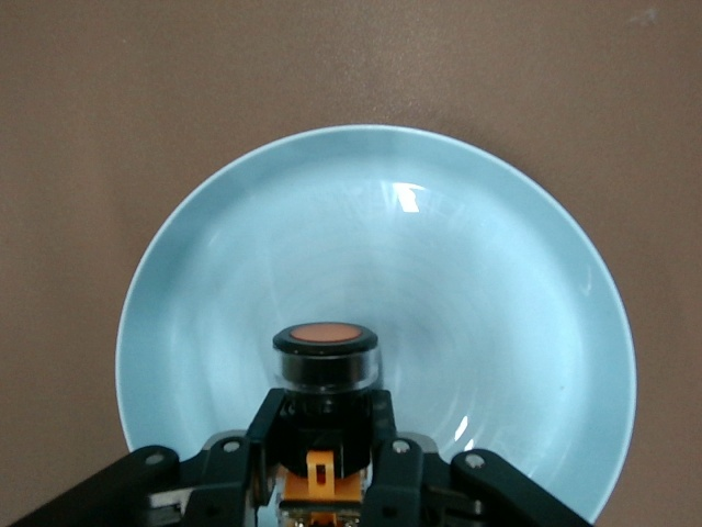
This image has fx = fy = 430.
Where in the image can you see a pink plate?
I can't spot any pink plate.
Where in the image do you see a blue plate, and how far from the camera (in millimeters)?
(494, 331), 163 mm
